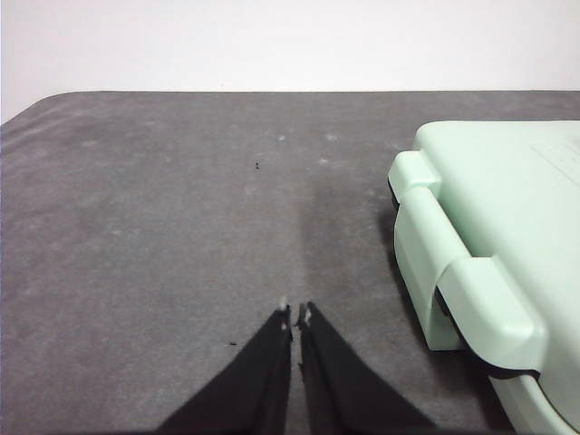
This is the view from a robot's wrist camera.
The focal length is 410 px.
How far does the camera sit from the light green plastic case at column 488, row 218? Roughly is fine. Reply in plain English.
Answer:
The image puts the light green plastic case at column 488, row 218 at a depth of 22 cm.
